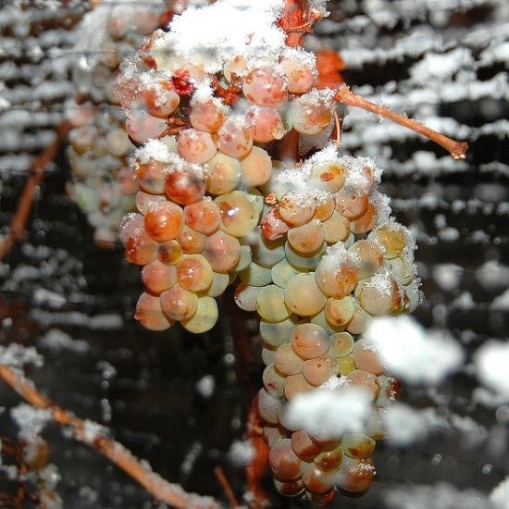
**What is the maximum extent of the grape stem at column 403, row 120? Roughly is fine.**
5 cm

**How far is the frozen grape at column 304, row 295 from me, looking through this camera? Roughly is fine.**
32 cm

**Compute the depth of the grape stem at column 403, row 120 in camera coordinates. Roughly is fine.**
32 cm

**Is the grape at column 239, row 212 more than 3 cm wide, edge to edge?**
no

